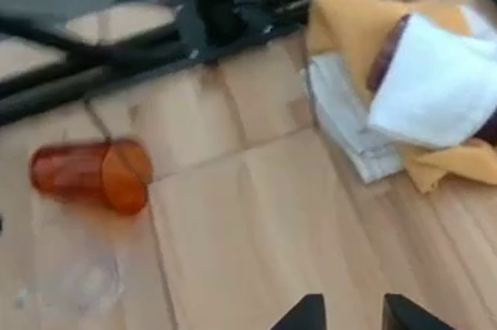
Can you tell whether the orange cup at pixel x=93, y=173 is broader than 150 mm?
no
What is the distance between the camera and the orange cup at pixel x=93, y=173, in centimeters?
I'd estimate 52 cm.
